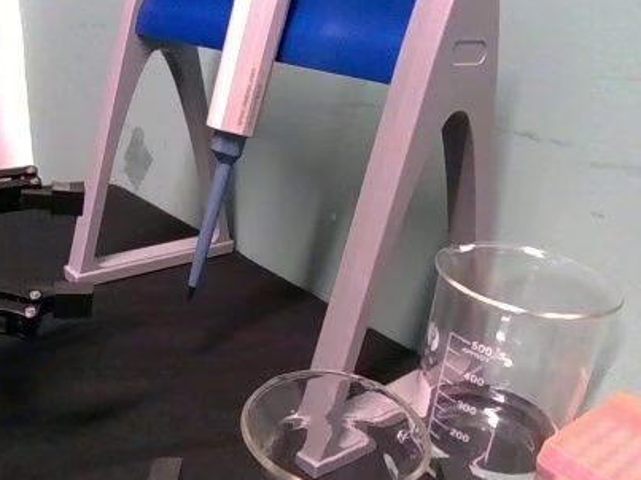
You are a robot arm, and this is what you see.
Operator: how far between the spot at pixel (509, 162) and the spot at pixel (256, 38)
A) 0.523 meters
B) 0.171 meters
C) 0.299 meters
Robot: B
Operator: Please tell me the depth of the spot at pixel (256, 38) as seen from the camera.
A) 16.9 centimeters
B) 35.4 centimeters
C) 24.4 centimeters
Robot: B
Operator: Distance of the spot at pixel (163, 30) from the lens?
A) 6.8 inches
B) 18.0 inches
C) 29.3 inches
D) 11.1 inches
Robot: B
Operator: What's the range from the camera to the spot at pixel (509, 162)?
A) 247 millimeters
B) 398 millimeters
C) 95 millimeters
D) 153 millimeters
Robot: B
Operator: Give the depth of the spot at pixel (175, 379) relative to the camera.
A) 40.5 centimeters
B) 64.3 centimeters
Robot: A
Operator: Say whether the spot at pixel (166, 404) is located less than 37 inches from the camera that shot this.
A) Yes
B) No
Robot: A
